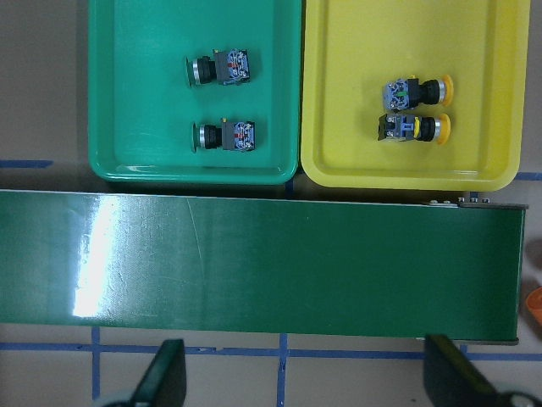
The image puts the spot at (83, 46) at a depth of 0.49 metres.
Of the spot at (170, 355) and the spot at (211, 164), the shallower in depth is the spot at (170, 355).
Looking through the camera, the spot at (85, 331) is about 0.51 metres away.
